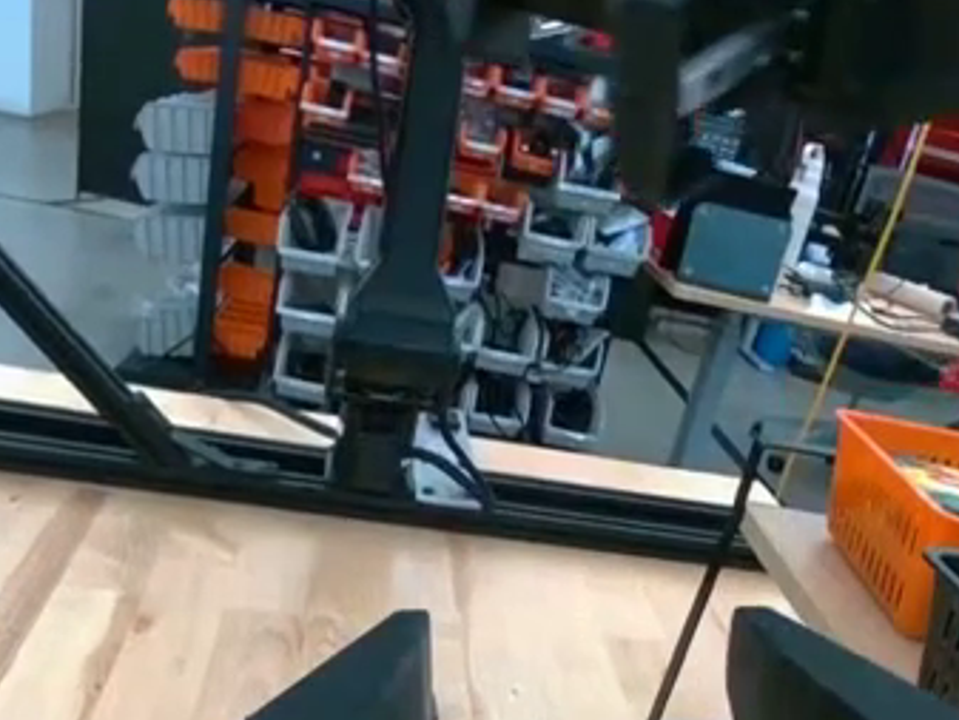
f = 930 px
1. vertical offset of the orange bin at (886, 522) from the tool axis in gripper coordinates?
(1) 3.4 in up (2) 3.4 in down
(2) 3.4 in down
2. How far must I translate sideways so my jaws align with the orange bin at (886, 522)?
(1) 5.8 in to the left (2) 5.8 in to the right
(2) 5.8 in to the right
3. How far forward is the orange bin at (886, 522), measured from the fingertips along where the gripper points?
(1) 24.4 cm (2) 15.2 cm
(1) 24.4 cm
